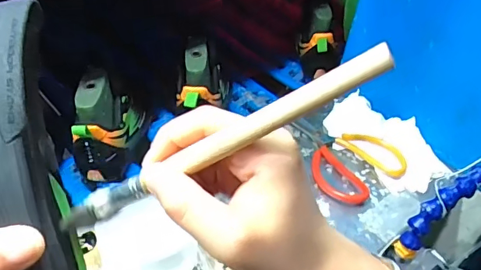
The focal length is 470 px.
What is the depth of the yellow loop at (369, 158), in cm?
65.0
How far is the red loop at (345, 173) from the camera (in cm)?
61.4
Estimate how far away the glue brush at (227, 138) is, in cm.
21.4
